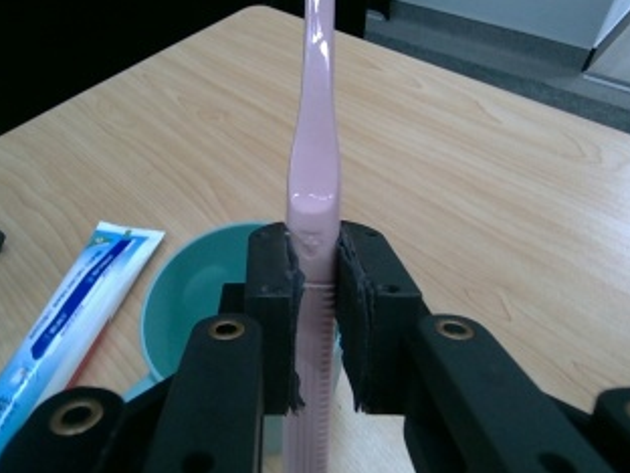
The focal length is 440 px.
Depth estimate for the surface at [174, 83], please. (in centimeters) Answer in a sentence. Along the camera's viewing axis, the surface at [174, 83] is 47.1 cm out.
Depth estimate for the surface at [229, 269], please. (in centimeters) Answer in a sentence. Along the camera's viewing axis, the surface at [229, 269] is 22.3 cm out.
Depth estimate for the handle seen at [318, 144], please. (in centimeters) Answer in a sentence. Along the camera's viewing axis, the handle seen at [318, 144] is 9.2 cm out.
Depth estimate for the surface at [416, 403], please. (in centimeters) Answer in a sentence. Along the camera's viewing axis, the surface at [416, 403] is 7.5 cm out.
Depth estimate for the surface at [550, 350], please. (in centimeters) Answer in a sentence. Along the camera's viewing axis, the surface at [550, 350] is 26.7 cm out.
Depth estimate for the surface at [297, 166], please. (in centimeters) Answer in a sentence. Along the camera's viewing axis, the surface at [297, 166] is 9.2 cm out.
